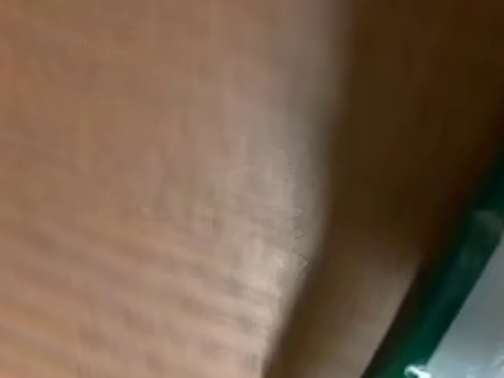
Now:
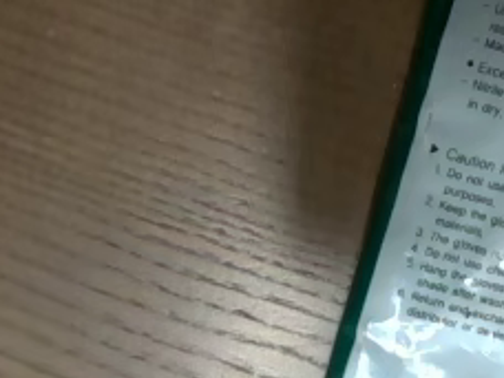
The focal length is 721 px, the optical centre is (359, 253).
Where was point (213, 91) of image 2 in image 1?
out of view
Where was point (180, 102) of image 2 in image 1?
out of view
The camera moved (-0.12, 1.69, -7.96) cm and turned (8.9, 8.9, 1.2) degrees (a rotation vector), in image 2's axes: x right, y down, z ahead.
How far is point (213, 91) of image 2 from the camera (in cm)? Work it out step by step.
In image 1: out of view, so can't triangulate
Depth ≈ 16.2 cm
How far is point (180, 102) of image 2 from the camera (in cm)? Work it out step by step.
In image 1: out of view, so can't triangulate
Depth ≈ 16.3 cm
